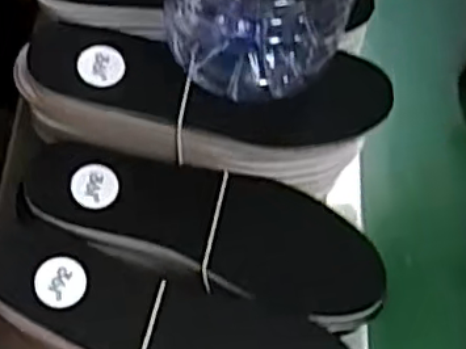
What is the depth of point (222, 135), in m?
0.446
